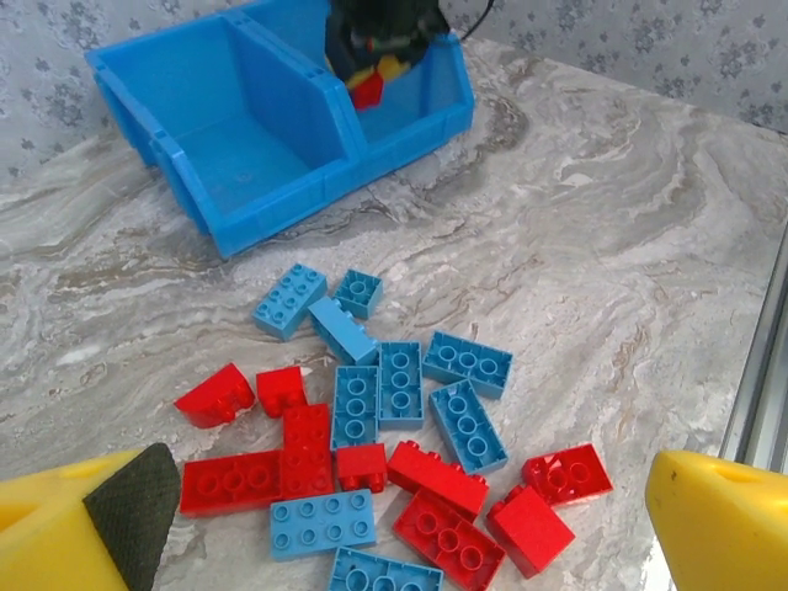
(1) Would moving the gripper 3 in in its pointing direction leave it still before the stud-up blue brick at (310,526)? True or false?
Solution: true
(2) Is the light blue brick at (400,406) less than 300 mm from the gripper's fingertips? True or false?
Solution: true
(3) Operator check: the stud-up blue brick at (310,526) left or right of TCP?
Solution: left
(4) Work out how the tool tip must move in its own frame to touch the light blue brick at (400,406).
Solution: left 0.1 in, then down 5.7 in, then forward 8.1 in
